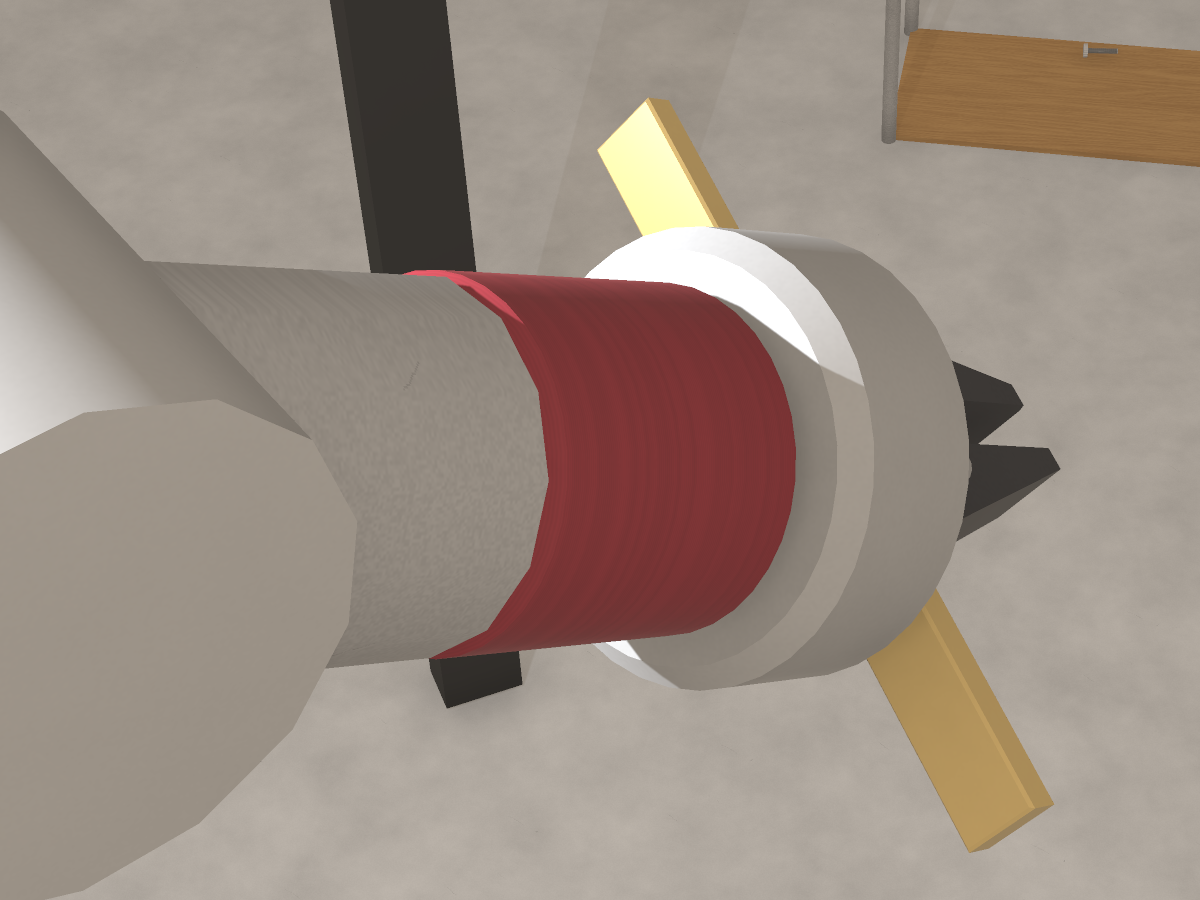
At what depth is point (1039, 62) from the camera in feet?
7.423

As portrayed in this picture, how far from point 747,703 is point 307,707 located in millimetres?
307

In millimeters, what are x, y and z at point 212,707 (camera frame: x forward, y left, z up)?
(270, 41, -27)

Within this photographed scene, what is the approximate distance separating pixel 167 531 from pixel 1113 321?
1835mm

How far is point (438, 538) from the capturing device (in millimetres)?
300

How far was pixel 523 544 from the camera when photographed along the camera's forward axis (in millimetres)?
311

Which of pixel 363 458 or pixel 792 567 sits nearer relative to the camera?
pixel 363 458

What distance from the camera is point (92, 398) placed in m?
0.238

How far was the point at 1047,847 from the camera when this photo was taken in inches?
65.81

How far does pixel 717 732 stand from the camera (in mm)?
1753

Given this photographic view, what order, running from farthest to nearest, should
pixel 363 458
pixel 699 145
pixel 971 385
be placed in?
pixel 699 145 → pixel 971 385 → pixel 363 458

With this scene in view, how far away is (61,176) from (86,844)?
0.074m

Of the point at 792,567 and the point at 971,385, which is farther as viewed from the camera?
the point at 971,385

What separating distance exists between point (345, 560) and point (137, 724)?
0.090 ft

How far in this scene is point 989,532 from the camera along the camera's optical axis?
1.872m

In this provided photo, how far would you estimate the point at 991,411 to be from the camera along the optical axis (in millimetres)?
421

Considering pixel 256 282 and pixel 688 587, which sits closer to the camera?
pixel 256 282

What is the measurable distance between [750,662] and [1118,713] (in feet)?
4.713

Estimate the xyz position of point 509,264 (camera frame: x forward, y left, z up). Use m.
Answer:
(2.113, 0.075, 0.153)

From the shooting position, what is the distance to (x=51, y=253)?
0.259 meters

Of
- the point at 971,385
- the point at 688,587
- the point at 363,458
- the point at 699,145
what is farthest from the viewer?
the point at 699,145

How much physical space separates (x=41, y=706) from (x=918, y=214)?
6.290 feet

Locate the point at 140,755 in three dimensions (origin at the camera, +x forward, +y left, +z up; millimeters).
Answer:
(267, 48, -32)
